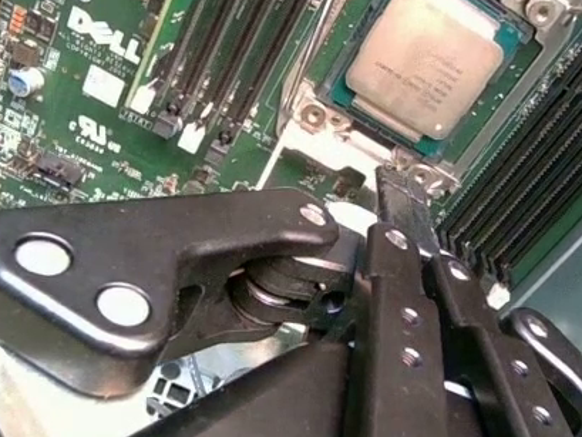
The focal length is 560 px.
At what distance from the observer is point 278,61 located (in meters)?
0.201

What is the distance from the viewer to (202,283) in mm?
96

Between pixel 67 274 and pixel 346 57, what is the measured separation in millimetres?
146

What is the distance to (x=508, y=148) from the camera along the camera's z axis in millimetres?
204

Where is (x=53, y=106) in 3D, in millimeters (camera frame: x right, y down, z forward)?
(-88, -42, 221)

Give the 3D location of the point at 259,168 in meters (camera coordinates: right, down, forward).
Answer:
(-0.012, -0.019, 0.224)

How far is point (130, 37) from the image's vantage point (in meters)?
0.204

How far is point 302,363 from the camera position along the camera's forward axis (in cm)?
8.0

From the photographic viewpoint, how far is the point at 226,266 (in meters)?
0.097

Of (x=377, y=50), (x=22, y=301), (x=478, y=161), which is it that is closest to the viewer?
(x=22, y=301)

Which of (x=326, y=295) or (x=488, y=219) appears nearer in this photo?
(x=326, y=295)

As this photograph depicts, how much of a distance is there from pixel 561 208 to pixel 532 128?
0.121 feet

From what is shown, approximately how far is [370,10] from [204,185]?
93mm

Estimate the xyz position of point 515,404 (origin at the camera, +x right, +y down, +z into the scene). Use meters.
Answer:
(0.034, 0.028, 0.080)

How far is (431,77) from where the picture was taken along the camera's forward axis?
0.188 metres

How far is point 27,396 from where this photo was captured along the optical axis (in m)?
0.068

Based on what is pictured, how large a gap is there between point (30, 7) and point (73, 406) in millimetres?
177

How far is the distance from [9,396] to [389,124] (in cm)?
15.7

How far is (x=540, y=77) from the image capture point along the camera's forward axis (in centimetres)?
19.2

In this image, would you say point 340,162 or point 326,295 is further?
point 340,162

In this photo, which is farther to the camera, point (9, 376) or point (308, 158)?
point (308, 158)

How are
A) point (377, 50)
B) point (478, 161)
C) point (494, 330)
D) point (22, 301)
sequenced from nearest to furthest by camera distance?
1. point (22, 301)
2. point (494, 330)
3. point (377, 50)
4. point (478, 161)
